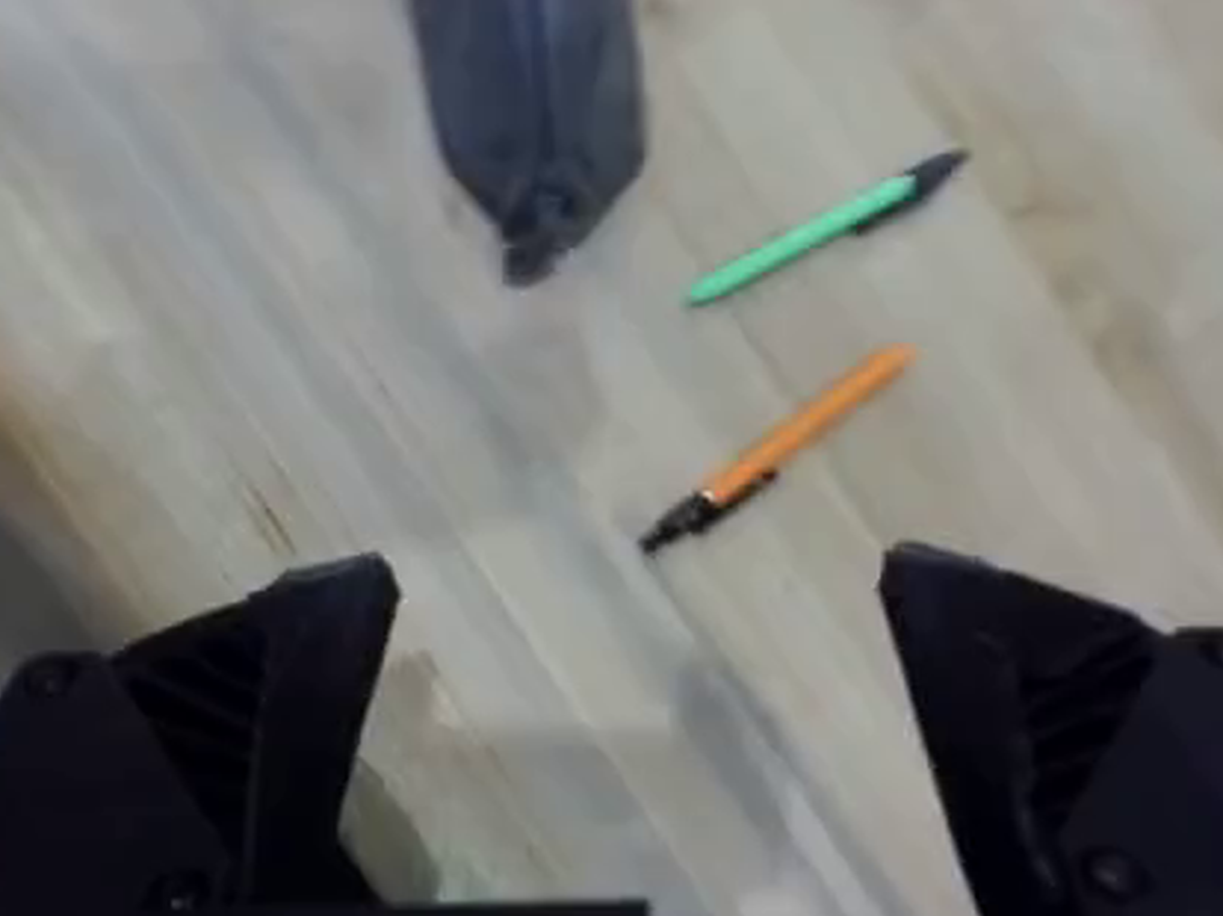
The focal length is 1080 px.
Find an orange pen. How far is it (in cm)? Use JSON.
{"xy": [748, 474], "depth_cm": 43.9}
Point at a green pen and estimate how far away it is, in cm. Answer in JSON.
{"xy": [911, 184], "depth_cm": 47.0}
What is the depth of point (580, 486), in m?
0.434
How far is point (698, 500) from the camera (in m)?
0.434
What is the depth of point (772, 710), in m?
0.441
